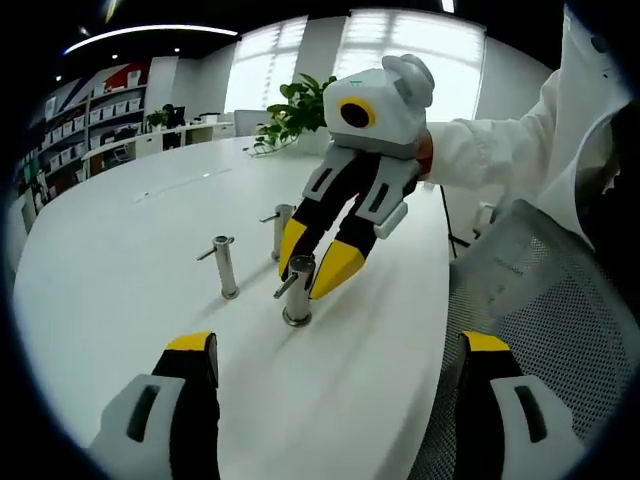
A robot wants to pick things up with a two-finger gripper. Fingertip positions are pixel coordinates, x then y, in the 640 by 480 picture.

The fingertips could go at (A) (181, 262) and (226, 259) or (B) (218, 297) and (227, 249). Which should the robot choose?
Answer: B

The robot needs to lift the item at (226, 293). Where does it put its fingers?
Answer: [[197, 272], [246, 269]]

